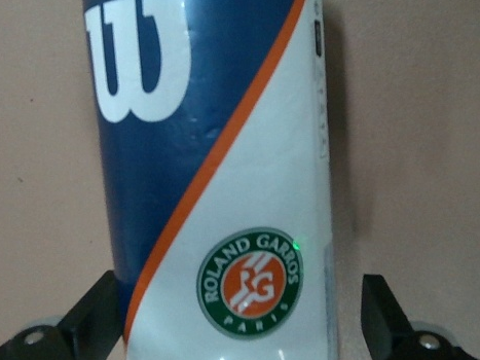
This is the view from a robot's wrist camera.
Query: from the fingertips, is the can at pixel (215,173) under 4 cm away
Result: no
